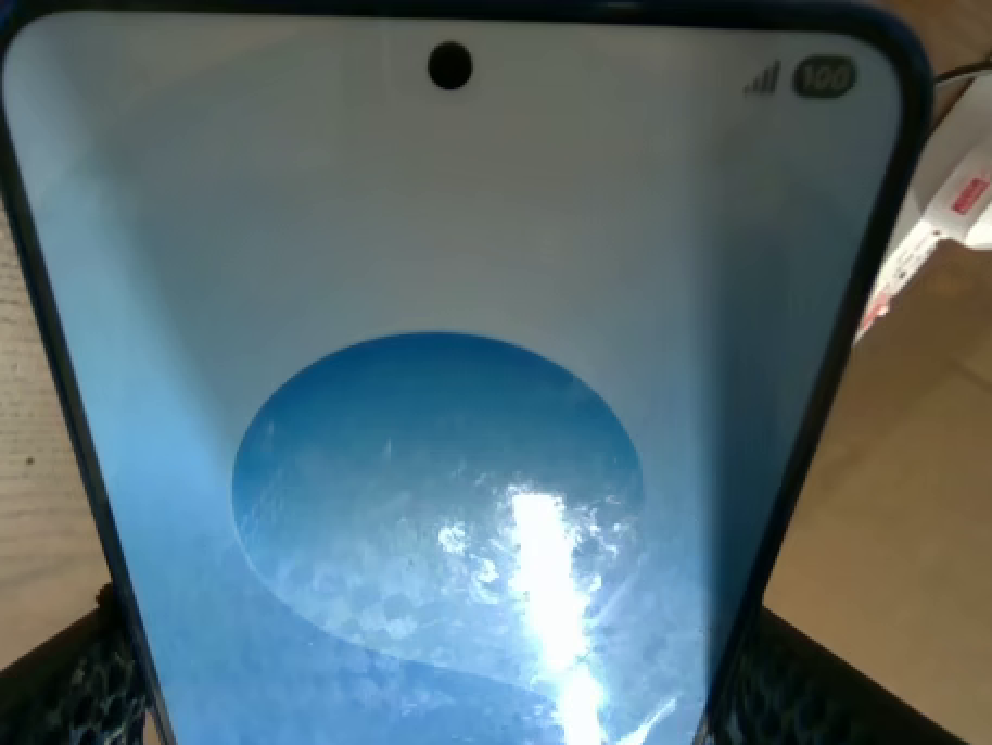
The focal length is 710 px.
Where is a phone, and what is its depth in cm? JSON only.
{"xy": [450, 246], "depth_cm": 6.7}
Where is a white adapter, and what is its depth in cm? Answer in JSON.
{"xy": [986, 177], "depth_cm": 34.5}
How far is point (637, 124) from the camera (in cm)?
6.2
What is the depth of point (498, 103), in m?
0.06
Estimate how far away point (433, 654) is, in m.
0.09
